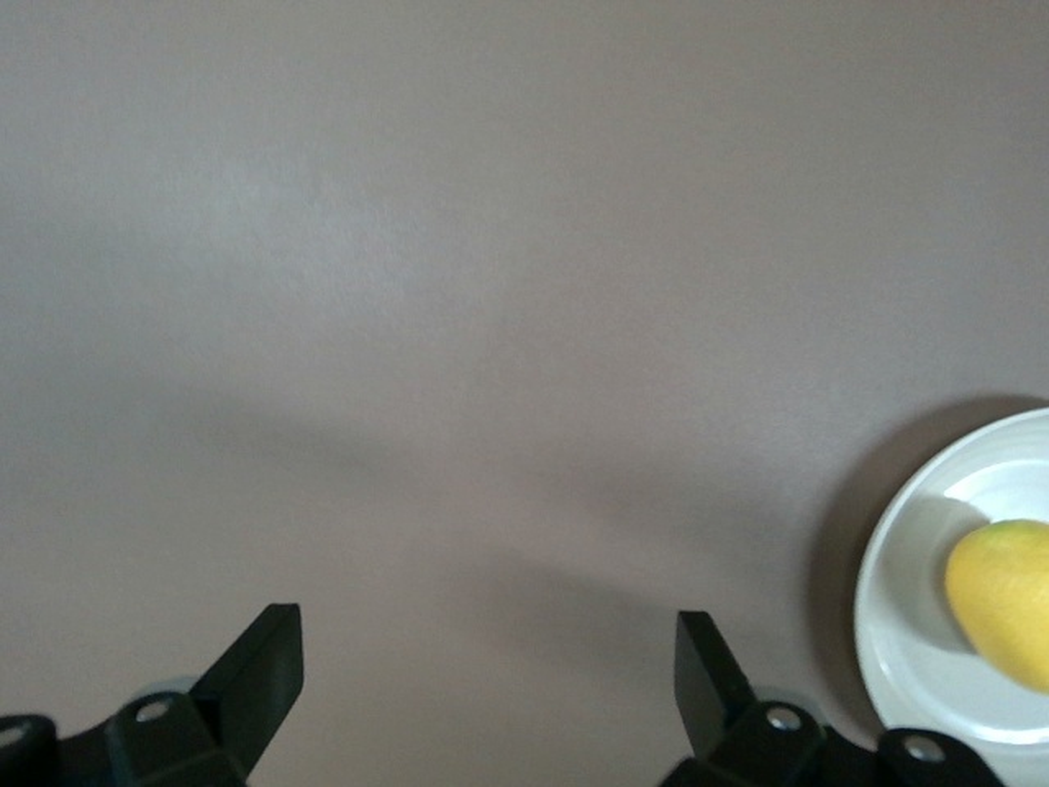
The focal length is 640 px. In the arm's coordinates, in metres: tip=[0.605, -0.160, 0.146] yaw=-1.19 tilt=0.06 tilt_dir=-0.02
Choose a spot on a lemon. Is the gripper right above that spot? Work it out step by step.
Lemon: pixel (1003, 599)
Where the gripper would land: (502, 515)
Gap right in the picture ~ 0.213 m
Gap up in the picture ~ -0.030 m
Picture right, in the arm's axes = (cos(yaw), sin(yaw)) = (cos(-1.19), sin(-1.19)) = (0.372, -0.928)
Picture up, in the arm's axes = (-sin(yaw), cos(yaw)) = (0.928, 0.372)
Move = gap right * picture right + gap up * picture up = 0.213 * (0.372, -0.928) + (-0.030) * (0.928, 0.372) = (0.051, -0.209) m
Goal = tip + move = (0.605, -0.160) + (0.051, -0.209) = (0.656, -0.369) m
Distance to move = sqrt(0.051**2 + (-0.209)**2) = 0.215 m
Lined up (within 0.02 m)? 0.215 >= 0.02, so no
